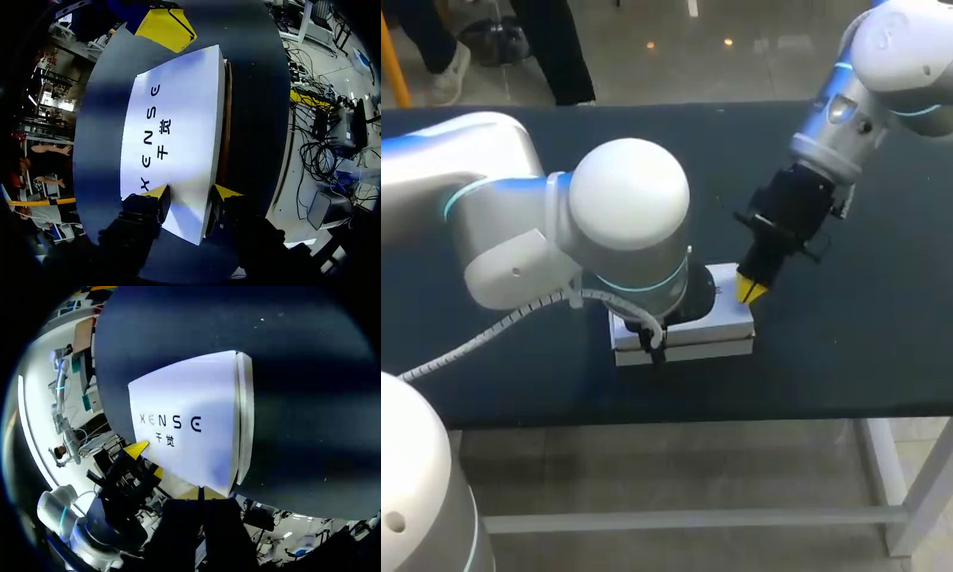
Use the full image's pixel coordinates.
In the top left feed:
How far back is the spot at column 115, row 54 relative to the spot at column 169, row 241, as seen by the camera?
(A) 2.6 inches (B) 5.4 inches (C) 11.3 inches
B
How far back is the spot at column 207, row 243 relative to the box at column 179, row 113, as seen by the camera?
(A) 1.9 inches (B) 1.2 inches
B
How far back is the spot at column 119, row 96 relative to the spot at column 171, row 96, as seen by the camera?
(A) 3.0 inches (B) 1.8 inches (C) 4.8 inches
C
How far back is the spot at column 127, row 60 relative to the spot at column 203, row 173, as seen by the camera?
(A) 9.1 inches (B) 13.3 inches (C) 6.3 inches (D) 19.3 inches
C
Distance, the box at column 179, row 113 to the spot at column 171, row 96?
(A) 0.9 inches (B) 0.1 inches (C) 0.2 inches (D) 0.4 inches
A
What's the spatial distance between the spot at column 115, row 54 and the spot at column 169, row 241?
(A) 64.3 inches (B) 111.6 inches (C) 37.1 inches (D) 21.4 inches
D
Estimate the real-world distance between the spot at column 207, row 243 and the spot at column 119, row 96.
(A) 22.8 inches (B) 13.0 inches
B
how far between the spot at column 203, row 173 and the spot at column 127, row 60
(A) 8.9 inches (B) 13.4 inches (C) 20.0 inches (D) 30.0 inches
B
